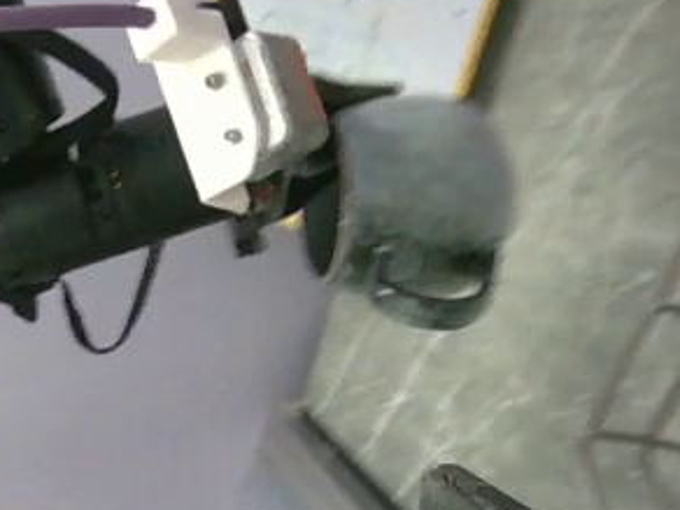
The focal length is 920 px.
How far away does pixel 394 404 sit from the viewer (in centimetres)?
68.2

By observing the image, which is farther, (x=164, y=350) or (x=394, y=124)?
(x=164, y=350)

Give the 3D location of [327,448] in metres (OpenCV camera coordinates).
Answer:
(-0.011, 0.161, 0.757)

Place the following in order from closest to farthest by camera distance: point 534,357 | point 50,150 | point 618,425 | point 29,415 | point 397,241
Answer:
point 50,150 < point 397,241 < point 618,425 < point 534,357 < point 29,415

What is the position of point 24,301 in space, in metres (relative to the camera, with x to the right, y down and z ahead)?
(-0.141, 0.020, 0.397)

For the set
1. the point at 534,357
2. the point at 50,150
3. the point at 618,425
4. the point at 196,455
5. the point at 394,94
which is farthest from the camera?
the point at 196,455

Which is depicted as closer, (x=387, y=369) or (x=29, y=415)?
(x=387, y=369)

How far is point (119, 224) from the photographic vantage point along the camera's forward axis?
1.267 feet

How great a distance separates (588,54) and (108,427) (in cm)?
48.3

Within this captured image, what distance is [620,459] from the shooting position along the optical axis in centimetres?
49.2

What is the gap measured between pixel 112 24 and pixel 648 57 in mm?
323

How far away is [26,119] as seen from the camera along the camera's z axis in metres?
0.362

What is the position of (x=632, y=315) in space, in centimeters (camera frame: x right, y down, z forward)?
(15.2, 3.3, 50.6)

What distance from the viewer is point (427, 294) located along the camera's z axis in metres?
0.439

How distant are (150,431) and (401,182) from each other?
1.570ft

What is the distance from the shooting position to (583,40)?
0.580 meters

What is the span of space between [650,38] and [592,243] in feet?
0.367

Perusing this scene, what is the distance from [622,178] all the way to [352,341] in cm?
28.2

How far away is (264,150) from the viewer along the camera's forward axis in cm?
31.5

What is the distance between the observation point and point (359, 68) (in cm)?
66.7

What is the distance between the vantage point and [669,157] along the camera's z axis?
50.7 cm

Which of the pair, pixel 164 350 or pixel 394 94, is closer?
pixel 394 94

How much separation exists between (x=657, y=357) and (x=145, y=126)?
0.282 m
